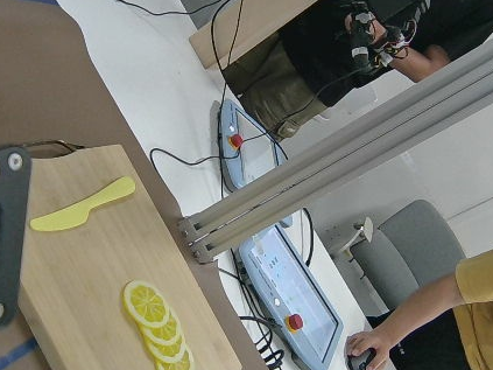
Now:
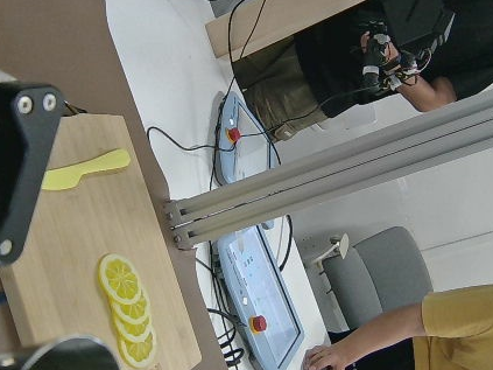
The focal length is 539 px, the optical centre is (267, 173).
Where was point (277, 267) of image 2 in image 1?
[304, 263]
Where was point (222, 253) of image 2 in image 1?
[245, 260]
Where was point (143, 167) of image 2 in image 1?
[150, 190]
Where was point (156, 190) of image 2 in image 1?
[167, 210]
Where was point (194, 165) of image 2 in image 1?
[202, 178]
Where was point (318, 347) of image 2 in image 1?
[359, 333]
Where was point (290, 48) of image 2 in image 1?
[277, 45]
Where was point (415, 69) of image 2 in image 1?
[403, 41]
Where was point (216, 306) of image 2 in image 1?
[249, 312]
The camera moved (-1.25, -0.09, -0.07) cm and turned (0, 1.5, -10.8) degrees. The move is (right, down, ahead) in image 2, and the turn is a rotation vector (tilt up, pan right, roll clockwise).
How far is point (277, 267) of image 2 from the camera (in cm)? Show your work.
In image 1: (304, 263)
Lens distortion: small
Corrected for the turn = (304, 263) rotated by (0, -1.5, 10.8) degrees = (272, 267)
Parallax in x = 272 - 277 = -5 px, too small to triangulate
Depth ≈ 120.5 cm
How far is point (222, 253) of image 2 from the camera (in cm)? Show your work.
In image 1: (245, 260)
Lens distortion: small
Corrected for the turn = (245, 260) rotated by (0, -1.5, 10.8) degrees = (215, 253)
Parallax in x = 215 - 222 = -7 px, too small to triangulate
Depth ≈ 100.9 cm
